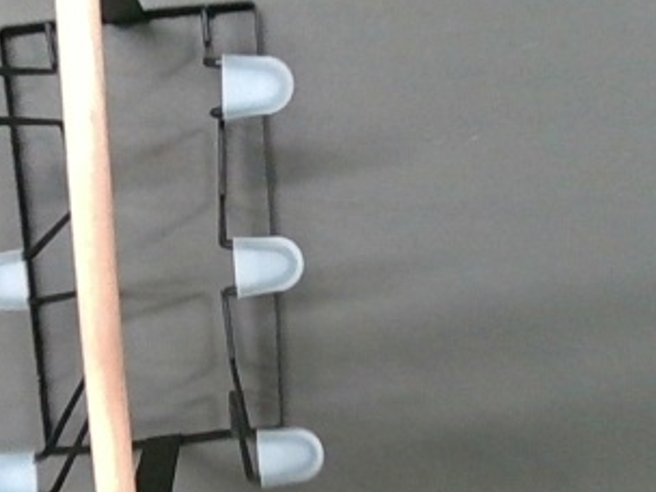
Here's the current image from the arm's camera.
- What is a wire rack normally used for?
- Holding or drying things
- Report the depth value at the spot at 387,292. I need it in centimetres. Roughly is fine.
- It's roughly 46 cm from the lens.
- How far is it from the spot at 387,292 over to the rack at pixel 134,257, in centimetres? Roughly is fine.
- 14 cm
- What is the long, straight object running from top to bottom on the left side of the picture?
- A light wooden stick
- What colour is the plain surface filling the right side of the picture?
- Grey
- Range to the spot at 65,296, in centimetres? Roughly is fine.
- Estimated at 43 cm.
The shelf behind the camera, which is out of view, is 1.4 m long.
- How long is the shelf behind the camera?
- The shelf behind the camera is 1.4 m long.
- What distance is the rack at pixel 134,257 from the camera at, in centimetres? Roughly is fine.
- Somewhere near 44 cm.
